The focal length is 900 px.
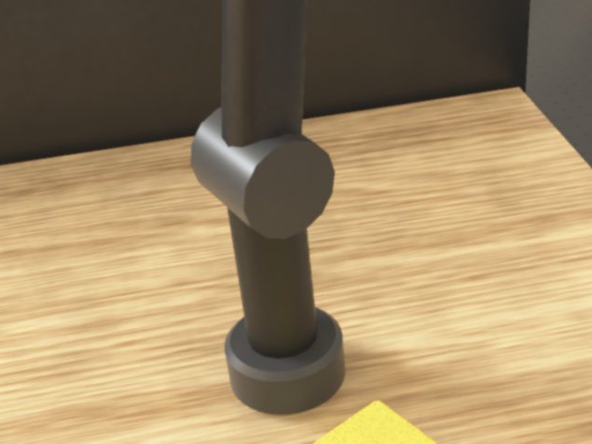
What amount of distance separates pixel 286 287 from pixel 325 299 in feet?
0.433

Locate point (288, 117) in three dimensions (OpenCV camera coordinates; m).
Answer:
(-0.004, -0.053, 0.458)

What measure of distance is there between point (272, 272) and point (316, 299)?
141 mm

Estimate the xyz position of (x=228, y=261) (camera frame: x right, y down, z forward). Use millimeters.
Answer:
(-51, 30, 686)

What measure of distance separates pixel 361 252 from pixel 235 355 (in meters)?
0.173

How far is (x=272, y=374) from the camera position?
0.527 metres

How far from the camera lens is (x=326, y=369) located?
21.05 inches

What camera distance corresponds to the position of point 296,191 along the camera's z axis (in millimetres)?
470

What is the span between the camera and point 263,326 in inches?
20.66

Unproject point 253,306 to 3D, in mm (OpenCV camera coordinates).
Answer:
(-24, 49, 520)

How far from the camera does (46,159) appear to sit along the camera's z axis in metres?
0.853

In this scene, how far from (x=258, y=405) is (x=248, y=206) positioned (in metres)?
0.145

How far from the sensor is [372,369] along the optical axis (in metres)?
0.572

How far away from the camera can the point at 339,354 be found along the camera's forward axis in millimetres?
545

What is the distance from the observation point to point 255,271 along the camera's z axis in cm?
50.3

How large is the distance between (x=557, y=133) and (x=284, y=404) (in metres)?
0.408

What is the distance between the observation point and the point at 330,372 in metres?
0.539

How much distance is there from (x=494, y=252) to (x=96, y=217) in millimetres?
328
